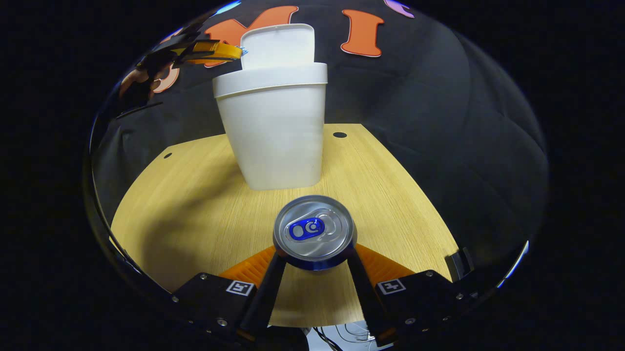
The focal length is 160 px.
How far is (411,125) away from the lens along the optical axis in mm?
547

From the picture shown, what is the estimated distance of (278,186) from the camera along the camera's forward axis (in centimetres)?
32.0

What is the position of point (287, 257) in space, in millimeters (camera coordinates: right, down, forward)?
(-19, 64, 100)

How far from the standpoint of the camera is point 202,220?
24.9 cm

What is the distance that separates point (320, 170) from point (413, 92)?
576 millimetres

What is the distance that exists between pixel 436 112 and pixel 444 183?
37.7 centimetres

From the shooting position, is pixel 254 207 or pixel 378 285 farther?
pixel 254 207

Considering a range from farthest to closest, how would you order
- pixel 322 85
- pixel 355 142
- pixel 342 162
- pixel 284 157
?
pixel 355 142, pixel 342 162, pixel 284 157, pixel 322 85

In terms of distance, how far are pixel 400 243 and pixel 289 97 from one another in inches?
12.25

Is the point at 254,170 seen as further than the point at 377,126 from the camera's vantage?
No

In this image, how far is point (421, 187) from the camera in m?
0.664

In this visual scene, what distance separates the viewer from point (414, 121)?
52.8 cm

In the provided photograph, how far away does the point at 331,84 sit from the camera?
0.493 metres

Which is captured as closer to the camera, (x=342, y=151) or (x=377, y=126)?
(x=342, y=151)

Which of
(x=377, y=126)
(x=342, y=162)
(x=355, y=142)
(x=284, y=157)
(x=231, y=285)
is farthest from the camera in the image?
(x=377, y=126)

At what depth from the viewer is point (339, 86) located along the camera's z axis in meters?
0.501

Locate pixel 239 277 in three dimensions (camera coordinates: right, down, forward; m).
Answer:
(-0.051, 0.077, 0.079)

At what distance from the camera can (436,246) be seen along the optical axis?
0.613 ft

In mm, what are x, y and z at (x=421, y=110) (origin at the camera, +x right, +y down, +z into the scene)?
(453, -330, 477)

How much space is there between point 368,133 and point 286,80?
47.2cm

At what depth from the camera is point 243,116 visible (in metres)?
0.208

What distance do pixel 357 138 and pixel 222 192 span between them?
0.469m
